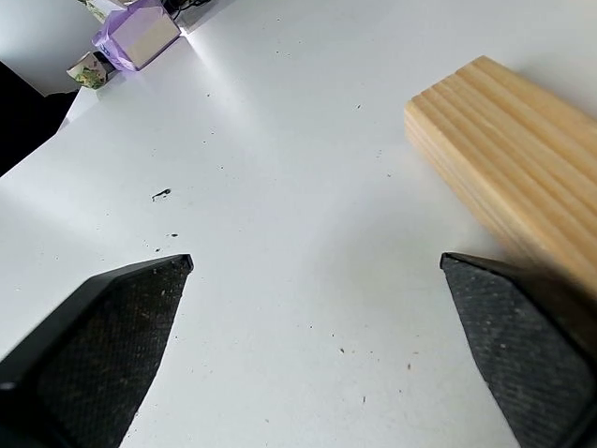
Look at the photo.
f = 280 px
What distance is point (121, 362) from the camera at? 0.063 m.
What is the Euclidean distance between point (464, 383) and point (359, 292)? 0.041 m.
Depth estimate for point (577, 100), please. 0.111 m.
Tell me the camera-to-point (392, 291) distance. 0.098 m.
